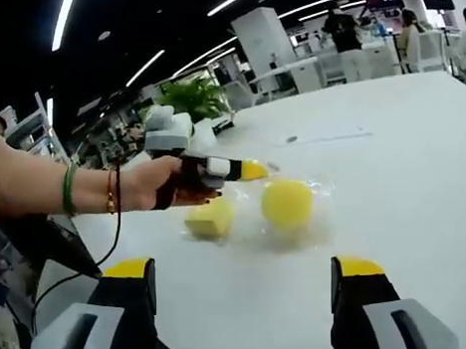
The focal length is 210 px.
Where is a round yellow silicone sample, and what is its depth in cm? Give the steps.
Pixel: (287, 199)
Opposite edges: (262, 204), (312, 204)
Apparent size = 312 - 262 = 50 px
Physical size: about 7.7 cm
Distance = focal length * physical size / apparent size = 210 * 7.7 / 50 = 32.3 cm
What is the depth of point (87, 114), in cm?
458.4
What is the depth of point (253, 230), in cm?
36.8
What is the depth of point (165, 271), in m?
0.355
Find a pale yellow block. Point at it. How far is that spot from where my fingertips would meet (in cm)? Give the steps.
Where the fingertips would meet: pixel (260, 253), depth: about 12.8 cm
Pale yellow block: pixel (209, 221), depth: about 37.9 cm
Ahead = object depth - fingertip depth = 37.9 - 12.8 = 25.1 cm
Right of the fingertips: about -7.4 cm
Down from the fingertips: about 4.3 cm
Distance = sqrt(ahead^2 + right^2 + down^2) = sqrt(25.1^2 + (-7.4)^2 + 4.3^2) = 26.5 cm
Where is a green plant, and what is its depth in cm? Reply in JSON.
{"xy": [198, 97], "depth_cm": 82.9}
